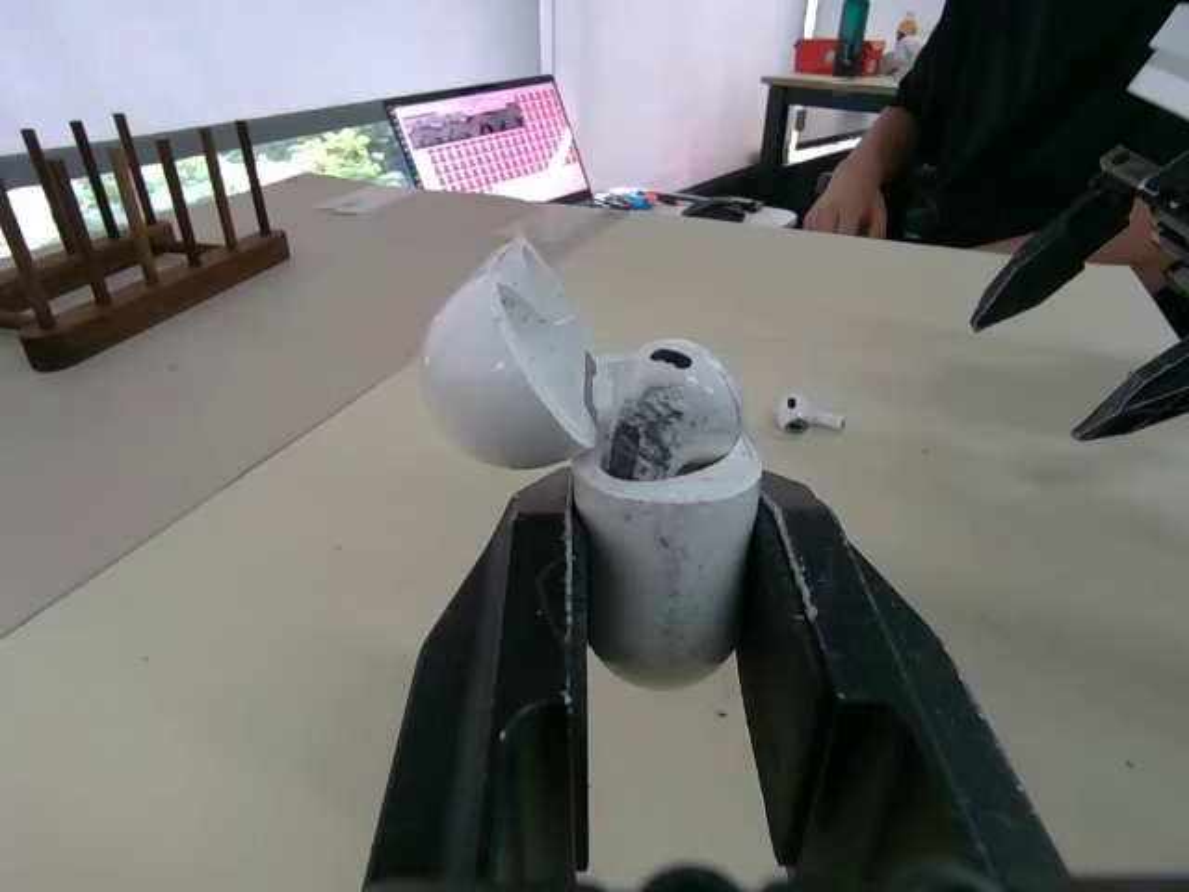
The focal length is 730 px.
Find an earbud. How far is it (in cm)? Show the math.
Pixel: (679, 407)
Edges: (612, 410), (740, 410)
Span in pixels = 740 - 612 = 128 px
Physical span ≈ 1.4 cm
Distance from the camera = focal length · physical span / span in pixels = 730 · 1.4 / 128 = 8.0 cm
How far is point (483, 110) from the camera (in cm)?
102.2
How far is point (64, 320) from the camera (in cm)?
35.9
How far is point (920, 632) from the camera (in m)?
0.07
